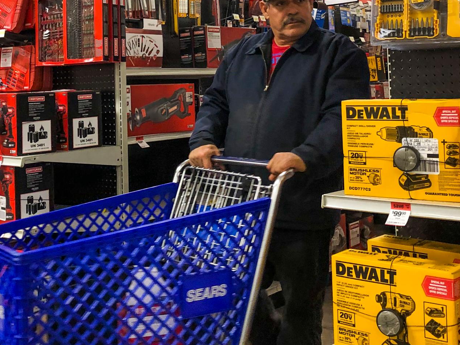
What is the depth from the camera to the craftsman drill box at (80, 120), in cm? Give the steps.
Edge pixels: (75, 90), (75, 149)
Real span parallel to the image plane: about 30.4 cm
Span in the image = 149 - 90 = 59 px
Focal length: about 650 px
Depth = focal length * real span / span in the image = 650 * 30.4 / 59 = 334.9 cm
